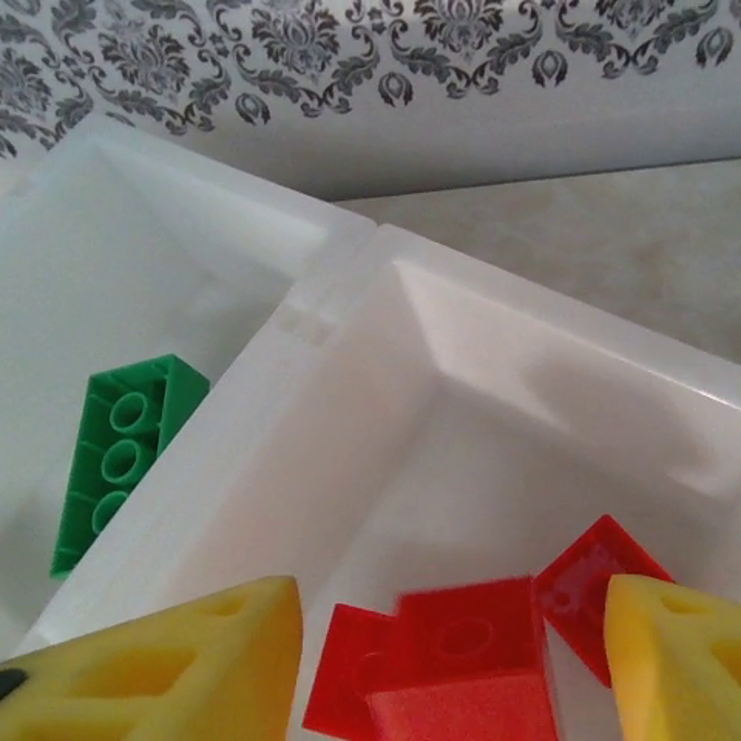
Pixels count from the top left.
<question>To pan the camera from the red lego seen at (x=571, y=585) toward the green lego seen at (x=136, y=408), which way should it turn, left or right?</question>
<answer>left</answer>
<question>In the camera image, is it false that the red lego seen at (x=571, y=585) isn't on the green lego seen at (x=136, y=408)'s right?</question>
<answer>yes</answer>
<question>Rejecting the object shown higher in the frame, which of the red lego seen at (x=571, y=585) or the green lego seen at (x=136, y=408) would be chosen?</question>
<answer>the red lego</answer>
